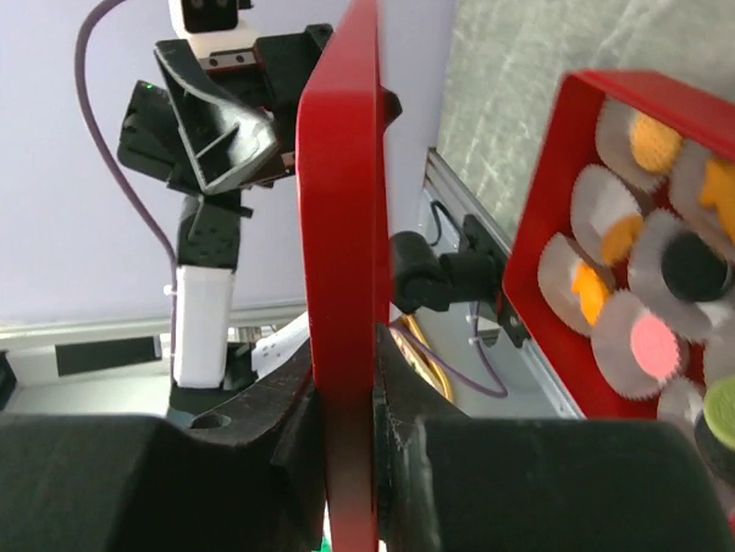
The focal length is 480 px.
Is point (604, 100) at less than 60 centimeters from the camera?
yep

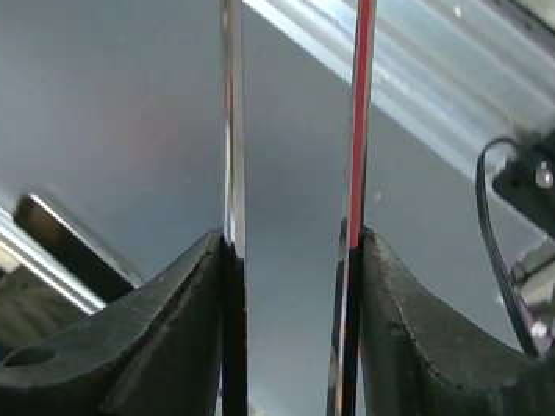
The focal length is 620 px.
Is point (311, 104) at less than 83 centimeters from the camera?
yep

